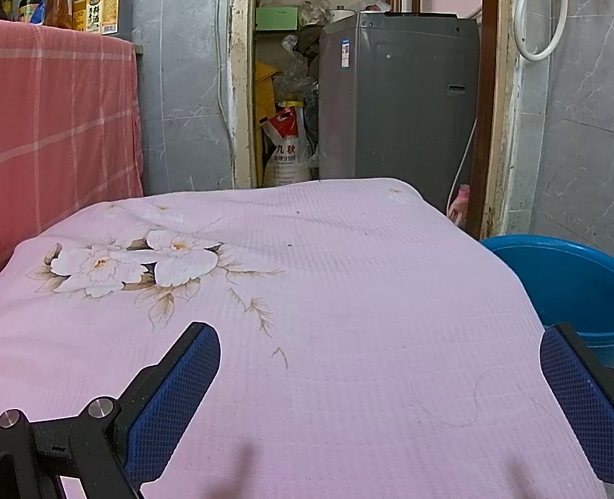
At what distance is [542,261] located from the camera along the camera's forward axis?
0.50 m

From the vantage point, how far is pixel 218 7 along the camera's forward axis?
27.81 inches

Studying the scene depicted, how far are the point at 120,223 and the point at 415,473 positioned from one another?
1.149 feet

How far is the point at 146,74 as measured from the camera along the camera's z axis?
29.14 inches

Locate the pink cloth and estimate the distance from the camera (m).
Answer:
(312, 326), 0.210 m

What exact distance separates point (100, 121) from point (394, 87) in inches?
38.00

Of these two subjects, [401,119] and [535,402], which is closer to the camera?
[535,402]

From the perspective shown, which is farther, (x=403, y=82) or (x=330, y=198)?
(x=403, y=82)

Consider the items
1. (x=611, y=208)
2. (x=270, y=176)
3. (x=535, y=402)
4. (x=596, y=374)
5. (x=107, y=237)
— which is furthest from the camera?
(x=270, y=176)

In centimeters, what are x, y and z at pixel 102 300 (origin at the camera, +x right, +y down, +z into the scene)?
(-14.6, 3.8, 24.0)

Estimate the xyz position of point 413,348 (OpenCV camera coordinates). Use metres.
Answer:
(0.055, 0.053, 0.192)

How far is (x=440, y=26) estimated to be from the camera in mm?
1106

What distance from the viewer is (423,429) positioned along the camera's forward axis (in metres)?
0.15

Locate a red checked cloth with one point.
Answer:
(2, 134)

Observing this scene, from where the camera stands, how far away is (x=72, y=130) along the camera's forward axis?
1.479 ft

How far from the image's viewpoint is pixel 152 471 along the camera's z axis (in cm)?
7.3

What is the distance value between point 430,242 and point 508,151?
0.83 m

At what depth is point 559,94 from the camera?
2.623 ft

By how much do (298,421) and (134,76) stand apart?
0.75 m
